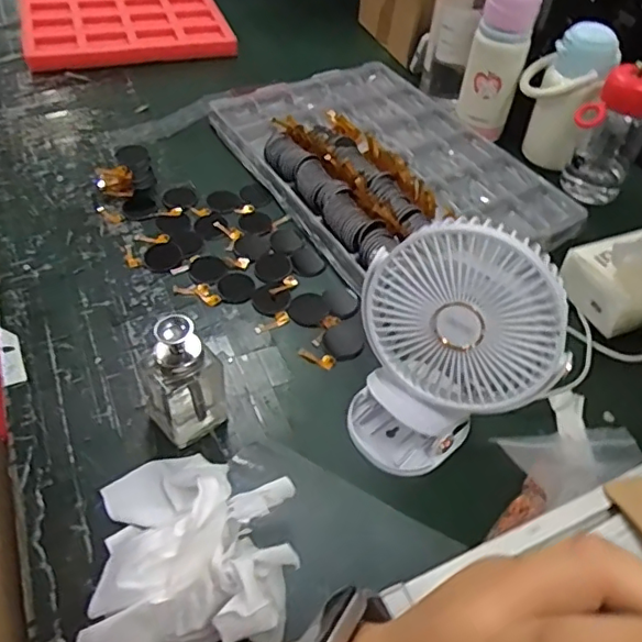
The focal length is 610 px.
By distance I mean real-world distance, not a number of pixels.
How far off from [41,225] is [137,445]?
1.116ft

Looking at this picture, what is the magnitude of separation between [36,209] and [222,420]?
15.69 inches

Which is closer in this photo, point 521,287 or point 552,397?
point 521,287

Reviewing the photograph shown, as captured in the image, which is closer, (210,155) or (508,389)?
(508,389)

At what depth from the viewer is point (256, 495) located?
0.456 metres

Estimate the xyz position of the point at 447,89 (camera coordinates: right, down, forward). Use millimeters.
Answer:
(202, -367, 952)

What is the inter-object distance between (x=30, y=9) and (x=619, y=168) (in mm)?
1047

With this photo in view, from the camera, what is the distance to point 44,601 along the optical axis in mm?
446

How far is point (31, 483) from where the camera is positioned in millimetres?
504

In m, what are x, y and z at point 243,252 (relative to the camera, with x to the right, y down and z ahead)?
(-0.089, -0.079, 0.702)

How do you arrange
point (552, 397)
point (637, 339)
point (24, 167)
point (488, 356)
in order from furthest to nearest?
1. point (24, 167)
2. point (637, 339)
3. point (552, 397)
4. point (488, 356)

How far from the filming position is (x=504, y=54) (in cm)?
79.3

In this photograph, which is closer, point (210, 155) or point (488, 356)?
point (488, 356)

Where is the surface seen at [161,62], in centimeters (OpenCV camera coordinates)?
(-27.2, -44.1, 102.6)

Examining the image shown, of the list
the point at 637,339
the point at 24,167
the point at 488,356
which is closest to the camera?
the point at 488,356

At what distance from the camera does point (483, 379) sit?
1.622 feet

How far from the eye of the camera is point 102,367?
0.583m

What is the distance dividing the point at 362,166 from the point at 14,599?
548mm

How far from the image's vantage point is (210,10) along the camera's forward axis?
109.6cm

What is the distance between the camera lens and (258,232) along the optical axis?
0.727m

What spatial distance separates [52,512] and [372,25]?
99.0 cm

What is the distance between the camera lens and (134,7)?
45.80 inches

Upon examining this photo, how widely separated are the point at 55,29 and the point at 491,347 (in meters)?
1.015
